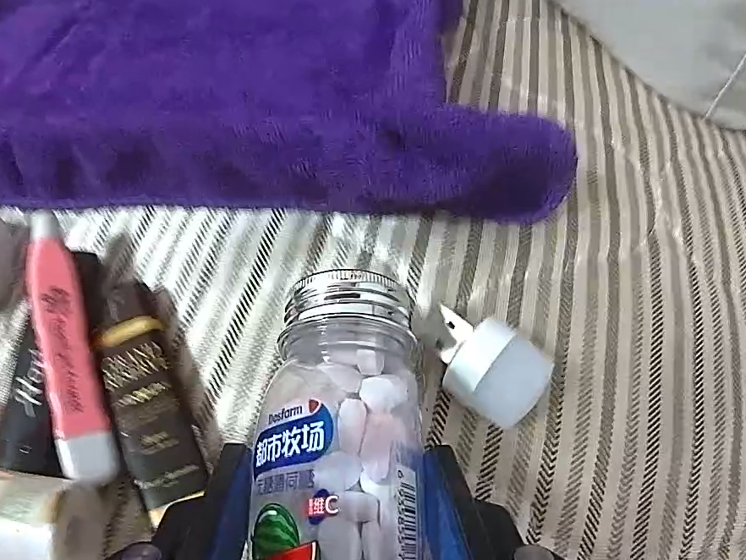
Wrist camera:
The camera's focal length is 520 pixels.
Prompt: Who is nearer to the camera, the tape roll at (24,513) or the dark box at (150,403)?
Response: tape roll

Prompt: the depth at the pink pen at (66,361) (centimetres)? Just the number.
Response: 13.3

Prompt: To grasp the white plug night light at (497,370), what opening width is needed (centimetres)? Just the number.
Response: 2.2

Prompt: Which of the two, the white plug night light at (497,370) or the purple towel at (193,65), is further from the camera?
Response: purple towel

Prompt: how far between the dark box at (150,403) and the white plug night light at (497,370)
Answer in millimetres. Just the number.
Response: 90

